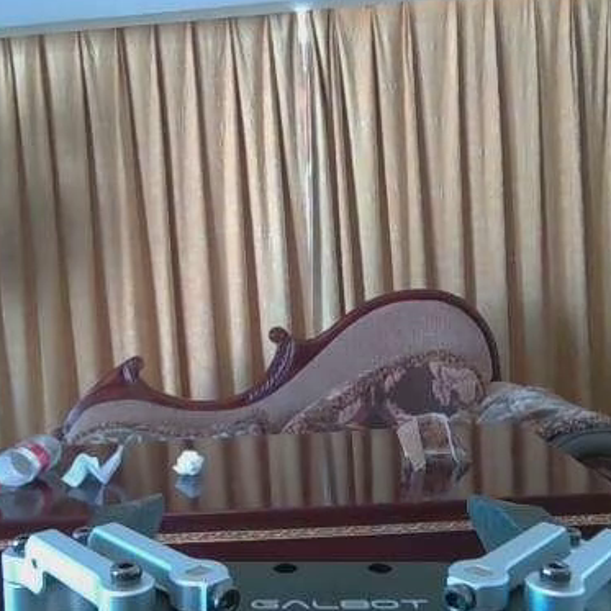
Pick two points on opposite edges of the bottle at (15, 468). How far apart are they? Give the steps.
Physical size ~ 6.1 cm
Opposite edges: (6, 449), (23, 484)
Size in the image = sqrt((23 - 6)**2 + (484 - 449)**2) = 39 px
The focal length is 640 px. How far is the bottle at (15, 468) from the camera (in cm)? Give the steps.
Distance = focal length * physical size / size in the image = 640 * 6.1 / 39 = 100.1 cm
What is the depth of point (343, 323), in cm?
244.1
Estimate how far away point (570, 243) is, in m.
2.89
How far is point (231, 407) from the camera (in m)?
2.43
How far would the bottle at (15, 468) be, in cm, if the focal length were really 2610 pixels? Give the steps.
Distance = focal length * physical size / size in the image = 2610 * 6.1 / 39 = 408.2 cm
